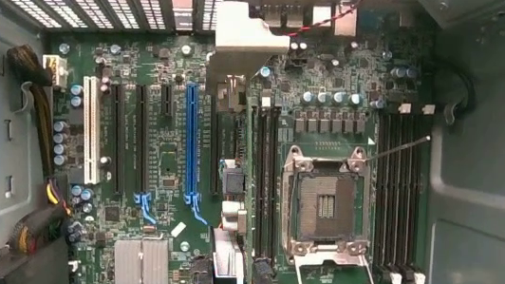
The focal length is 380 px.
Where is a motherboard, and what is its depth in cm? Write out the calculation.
Pixel: (166, 164)
Edge pixels: (56, 169), (426, 169)
Apparent size = 426 - 56 = 370 px
True size ≈ 31.8 cm
Distance from the camera = focal length · true size / apparent size = 380 · 31.8 / 370 = 32.7 cm
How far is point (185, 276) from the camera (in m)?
0.32
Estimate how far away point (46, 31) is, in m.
0.30
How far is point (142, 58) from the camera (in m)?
0.31
